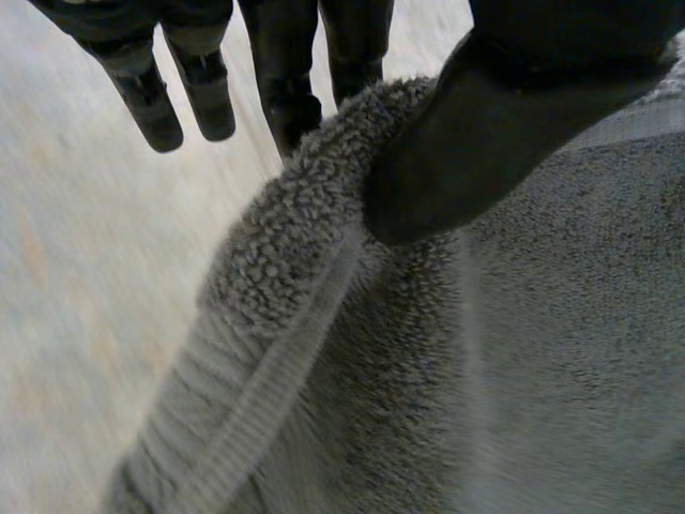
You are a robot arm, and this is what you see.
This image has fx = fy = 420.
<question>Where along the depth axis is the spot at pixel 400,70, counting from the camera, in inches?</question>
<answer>32.4 in.</answer>
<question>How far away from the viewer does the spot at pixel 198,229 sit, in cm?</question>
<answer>62.3 cm.</answer>
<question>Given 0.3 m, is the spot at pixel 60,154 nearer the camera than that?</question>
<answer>Nope.</answer>
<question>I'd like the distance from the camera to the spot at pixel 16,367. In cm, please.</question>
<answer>51.2 cm.</answer>
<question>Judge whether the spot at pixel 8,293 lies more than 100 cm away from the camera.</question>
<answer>Nope.</answer>
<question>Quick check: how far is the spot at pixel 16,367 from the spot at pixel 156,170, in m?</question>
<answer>0.316 m.</answer>
